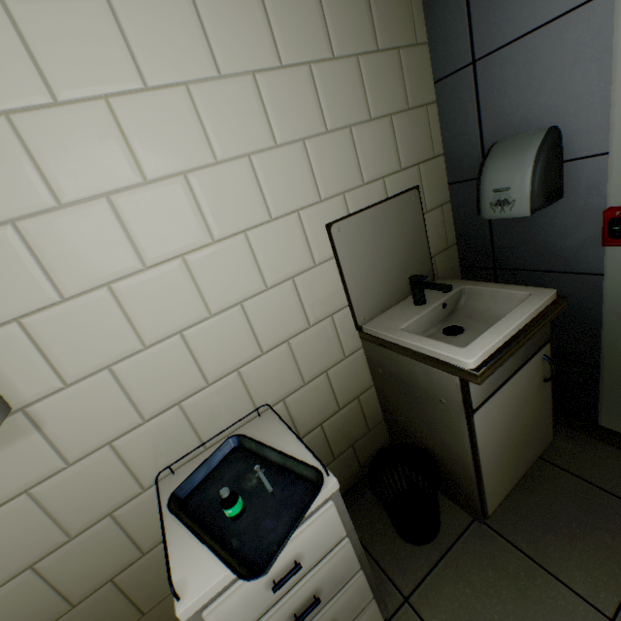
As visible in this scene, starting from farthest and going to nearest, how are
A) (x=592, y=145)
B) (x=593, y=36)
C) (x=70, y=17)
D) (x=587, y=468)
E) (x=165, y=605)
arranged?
(x=587, y=468) → (x=165, y=605) → (x=592, y=145) → (x=593, y=36) → (x=70, y=17)

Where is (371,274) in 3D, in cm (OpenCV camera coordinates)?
(30, -18, 155)

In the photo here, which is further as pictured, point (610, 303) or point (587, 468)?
point (587, 468)

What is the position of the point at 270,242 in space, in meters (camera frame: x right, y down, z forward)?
(-0.16, -0.28, 1.26)

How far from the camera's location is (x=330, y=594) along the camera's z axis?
1016 mm

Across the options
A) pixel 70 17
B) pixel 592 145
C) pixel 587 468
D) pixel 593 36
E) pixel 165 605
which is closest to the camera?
pixel 70 17

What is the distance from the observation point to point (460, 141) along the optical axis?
1562mm

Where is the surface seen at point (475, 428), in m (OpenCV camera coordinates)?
(0.64, 0.46, 1.21)

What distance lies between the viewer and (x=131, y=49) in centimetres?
93

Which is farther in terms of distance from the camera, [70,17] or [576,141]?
[576,141]

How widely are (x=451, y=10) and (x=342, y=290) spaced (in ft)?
4.26

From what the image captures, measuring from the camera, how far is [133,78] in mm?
947

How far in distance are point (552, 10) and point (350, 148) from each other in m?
0.81

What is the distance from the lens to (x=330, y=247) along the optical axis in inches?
55.6

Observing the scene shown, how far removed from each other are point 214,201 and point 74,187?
1.35ft

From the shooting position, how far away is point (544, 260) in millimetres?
1492

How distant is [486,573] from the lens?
1314mm

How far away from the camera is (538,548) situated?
4.38ft

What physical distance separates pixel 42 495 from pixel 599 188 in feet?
7.51

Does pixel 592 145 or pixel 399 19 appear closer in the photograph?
pixel 592 145

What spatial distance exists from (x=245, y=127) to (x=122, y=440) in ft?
3.98

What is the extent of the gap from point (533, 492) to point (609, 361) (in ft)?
2.40

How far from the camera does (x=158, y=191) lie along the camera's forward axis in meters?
1.03
